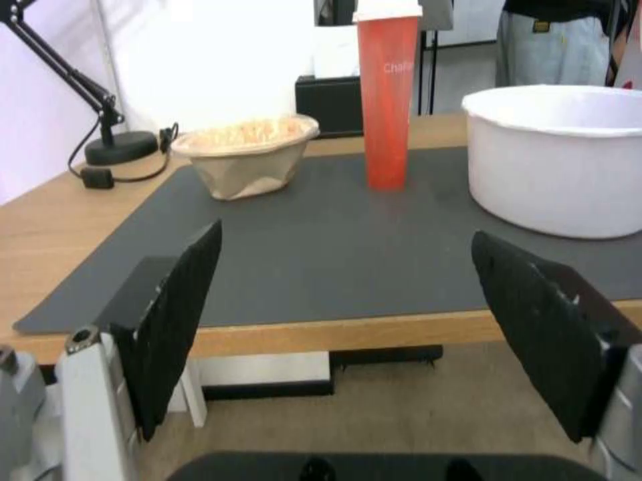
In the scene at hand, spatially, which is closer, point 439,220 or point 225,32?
point 439,220

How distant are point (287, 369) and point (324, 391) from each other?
15.3cm

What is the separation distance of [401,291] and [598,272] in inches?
6.99

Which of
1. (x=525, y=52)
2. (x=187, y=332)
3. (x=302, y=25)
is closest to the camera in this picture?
(x=187, y=332)

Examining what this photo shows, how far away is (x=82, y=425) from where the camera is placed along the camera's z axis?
6.1cm

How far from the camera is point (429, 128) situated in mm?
753

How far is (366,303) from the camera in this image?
0.912 feet

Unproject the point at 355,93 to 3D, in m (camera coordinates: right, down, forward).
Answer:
(0.076, -0.243, 0.702)

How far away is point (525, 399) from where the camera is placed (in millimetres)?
1153

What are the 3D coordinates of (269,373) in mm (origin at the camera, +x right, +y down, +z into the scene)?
(-189, 365, 1214)

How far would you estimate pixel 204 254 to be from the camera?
0.12 m

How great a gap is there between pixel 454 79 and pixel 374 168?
8.571 ft

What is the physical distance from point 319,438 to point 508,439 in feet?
2.01

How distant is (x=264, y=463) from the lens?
1.93 inches

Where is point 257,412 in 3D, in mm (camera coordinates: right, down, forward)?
(-226, 458, 1170)

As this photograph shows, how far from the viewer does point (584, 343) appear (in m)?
0.08

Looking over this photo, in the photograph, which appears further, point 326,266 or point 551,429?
point 551,429

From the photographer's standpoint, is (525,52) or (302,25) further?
(525,52)

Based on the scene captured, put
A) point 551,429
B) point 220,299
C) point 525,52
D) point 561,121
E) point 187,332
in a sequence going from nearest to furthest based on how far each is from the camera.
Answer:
1. point 187,332
2. point 220,299
3. point 561,121
4. point 551,429
5. point 525,52

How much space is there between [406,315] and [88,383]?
0.767 ft

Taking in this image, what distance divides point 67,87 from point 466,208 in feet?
3.21

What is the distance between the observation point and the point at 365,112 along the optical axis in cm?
44.7

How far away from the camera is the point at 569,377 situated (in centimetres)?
8.2
